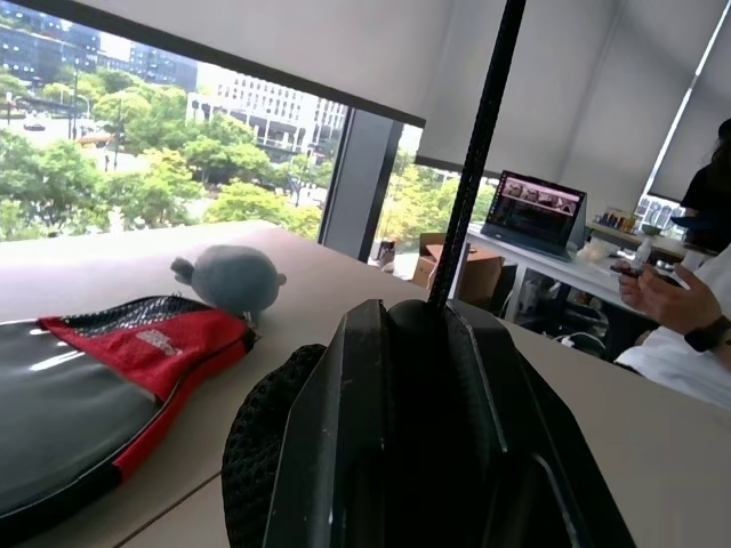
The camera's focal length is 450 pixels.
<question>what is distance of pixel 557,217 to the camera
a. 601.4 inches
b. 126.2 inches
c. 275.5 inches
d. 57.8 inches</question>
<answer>d. 57.8 inches</answer>
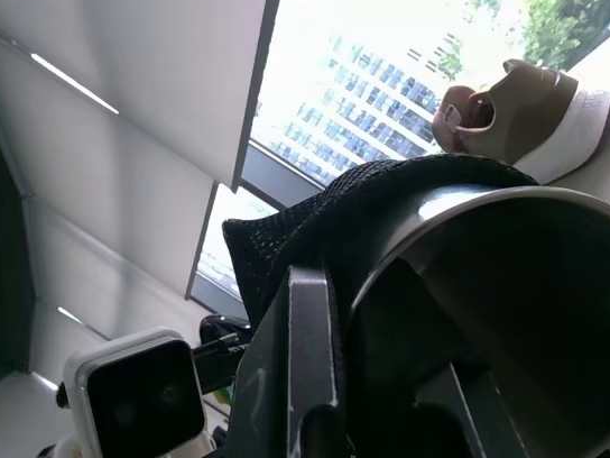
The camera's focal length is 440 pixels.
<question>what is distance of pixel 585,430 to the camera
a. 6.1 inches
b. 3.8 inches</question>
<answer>b. 3.8 inches</answer>
